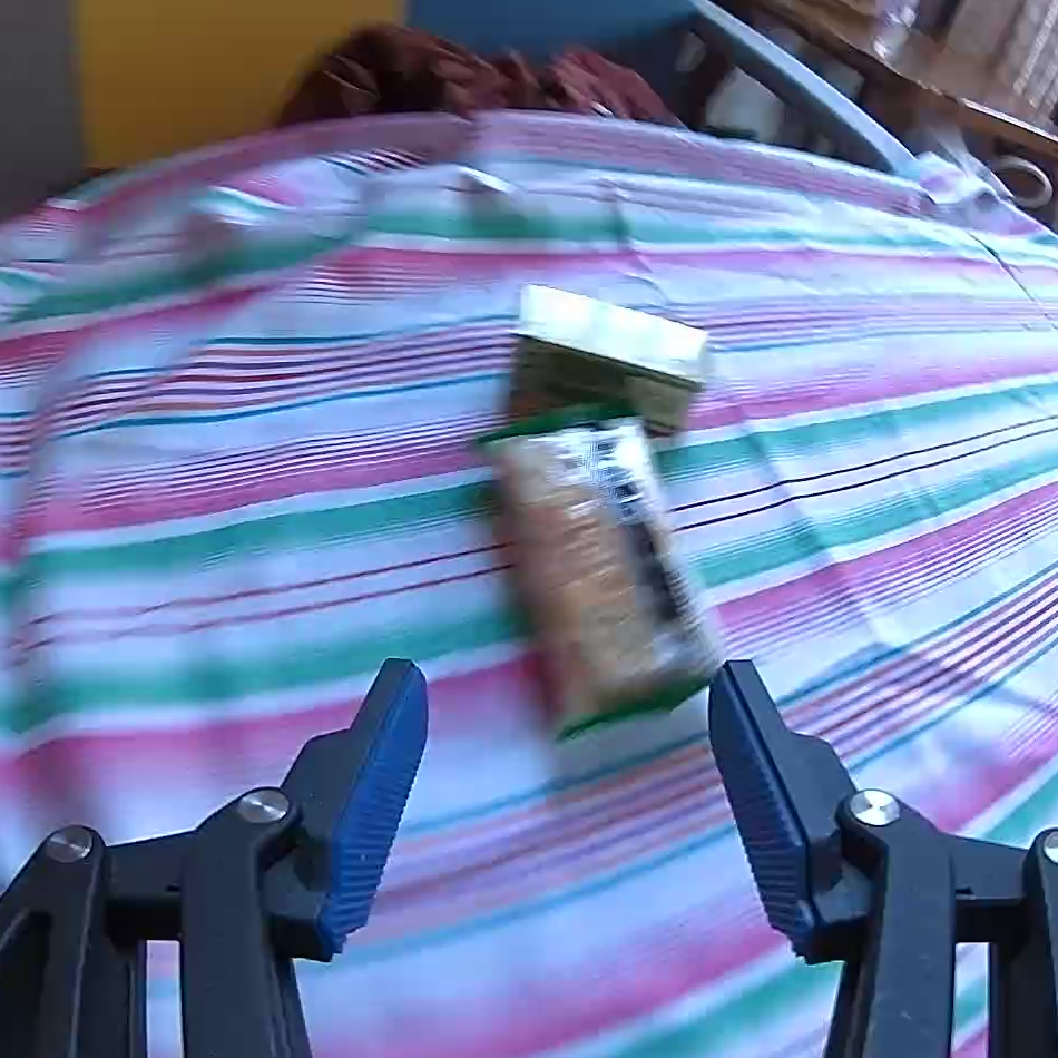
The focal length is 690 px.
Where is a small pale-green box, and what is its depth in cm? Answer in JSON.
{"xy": [610, 362], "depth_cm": 23.7}
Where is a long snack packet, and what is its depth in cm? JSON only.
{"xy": [599, 562], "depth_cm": 19.5}
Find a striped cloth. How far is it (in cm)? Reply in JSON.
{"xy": [972, 407], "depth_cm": 32.1}
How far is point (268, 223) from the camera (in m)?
0.259
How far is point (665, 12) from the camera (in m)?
0.717
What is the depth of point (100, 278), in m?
0.241
